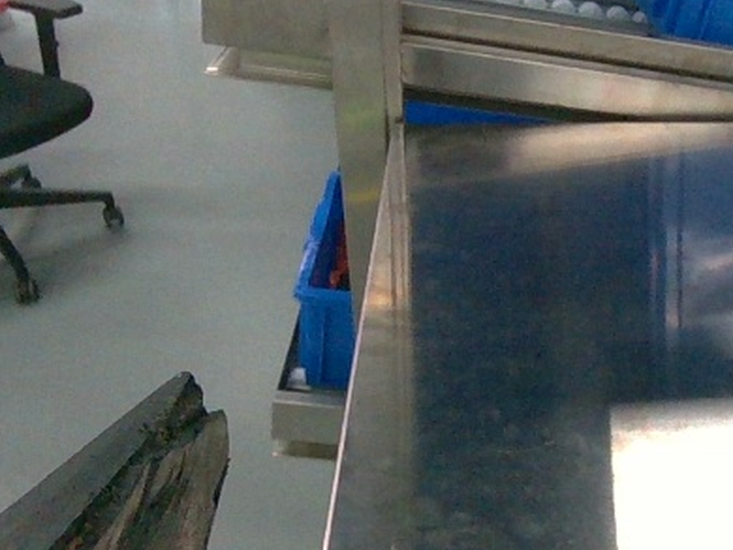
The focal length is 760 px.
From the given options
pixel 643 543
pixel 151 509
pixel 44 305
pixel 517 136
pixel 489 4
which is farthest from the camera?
pixel 44 305

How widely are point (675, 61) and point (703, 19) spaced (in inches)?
2.87

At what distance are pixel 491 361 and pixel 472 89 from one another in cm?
37.7

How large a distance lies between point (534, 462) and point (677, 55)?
0.528m

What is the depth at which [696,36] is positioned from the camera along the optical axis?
29.70 inches

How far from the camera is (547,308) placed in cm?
46.3

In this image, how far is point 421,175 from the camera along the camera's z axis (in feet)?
2.065

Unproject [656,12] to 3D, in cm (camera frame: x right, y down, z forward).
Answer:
(32.7, -29.9, 80.4)

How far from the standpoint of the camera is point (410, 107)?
776 millimetres

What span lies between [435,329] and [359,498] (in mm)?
130

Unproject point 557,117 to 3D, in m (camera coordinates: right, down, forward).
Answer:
(0.193, -0.160, 0.740)

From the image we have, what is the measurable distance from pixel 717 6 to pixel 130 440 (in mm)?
816

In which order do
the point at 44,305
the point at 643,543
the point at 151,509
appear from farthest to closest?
the point at 44,305
the point at 643,543
the point at 151,509

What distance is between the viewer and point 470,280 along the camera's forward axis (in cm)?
49.4

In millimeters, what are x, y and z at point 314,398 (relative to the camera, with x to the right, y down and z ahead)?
(-65, 164, 1034)

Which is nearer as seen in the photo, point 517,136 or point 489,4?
point 517,136

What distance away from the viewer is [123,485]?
8.1cm

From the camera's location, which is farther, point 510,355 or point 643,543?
point 510,355

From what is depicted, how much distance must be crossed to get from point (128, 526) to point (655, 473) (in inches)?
12.44

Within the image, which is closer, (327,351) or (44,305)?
(327,351)

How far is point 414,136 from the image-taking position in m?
0.699

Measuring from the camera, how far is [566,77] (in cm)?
70.5

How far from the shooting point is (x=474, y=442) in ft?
1.229
